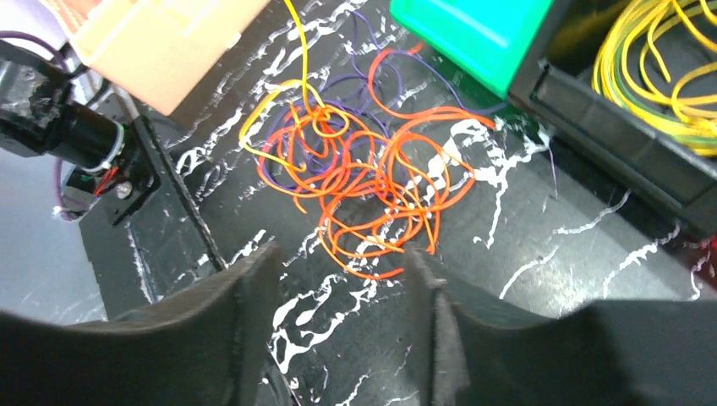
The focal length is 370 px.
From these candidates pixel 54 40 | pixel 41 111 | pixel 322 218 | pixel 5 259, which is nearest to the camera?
pixel 322 218

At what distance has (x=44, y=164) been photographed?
498mm

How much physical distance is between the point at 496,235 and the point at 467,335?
0.504 ft

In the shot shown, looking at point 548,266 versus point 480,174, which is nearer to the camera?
point 548,266

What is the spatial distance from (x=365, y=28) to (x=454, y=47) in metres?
0.119

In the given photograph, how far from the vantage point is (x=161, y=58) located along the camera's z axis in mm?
369

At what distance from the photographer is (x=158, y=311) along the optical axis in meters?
0.077

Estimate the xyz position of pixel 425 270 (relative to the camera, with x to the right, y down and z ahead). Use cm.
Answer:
(2.2, 2.1, 12.4)

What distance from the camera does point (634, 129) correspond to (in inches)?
6.64

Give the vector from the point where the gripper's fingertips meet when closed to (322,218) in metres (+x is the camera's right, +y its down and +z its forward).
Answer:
(-0.020, -0.009, 0.128)

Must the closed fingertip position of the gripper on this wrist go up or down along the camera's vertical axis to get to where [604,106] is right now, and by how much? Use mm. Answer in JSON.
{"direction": "up", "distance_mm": 67}

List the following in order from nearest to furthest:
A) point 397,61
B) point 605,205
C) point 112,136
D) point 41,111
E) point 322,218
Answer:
point 605,205 < point 322,218 < point 397,61 < point 41,111 < point 112,136

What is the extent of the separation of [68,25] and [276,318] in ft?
1.305

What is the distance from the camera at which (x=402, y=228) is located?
0.815ft

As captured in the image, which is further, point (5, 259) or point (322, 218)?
point (5, 259)

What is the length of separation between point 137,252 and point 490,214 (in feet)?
1.052

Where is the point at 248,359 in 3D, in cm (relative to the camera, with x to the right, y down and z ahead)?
(-3.6, 4.9, 11.7)

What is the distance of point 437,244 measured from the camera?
0.235 m

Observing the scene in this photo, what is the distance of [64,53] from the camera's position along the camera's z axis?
59.5cm

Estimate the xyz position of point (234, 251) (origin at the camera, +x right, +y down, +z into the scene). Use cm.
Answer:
(-10.3, 3.7, 30.1)

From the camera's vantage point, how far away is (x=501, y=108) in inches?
9.78

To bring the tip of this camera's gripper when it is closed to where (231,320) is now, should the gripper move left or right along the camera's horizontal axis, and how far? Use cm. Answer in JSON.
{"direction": "left", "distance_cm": 2.8}

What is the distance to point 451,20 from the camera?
237 mm

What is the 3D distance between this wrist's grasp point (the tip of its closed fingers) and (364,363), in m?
0.111

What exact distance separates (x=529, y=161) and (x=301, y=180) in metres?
0.169

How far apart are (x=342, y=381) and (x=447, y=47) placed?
0.227m
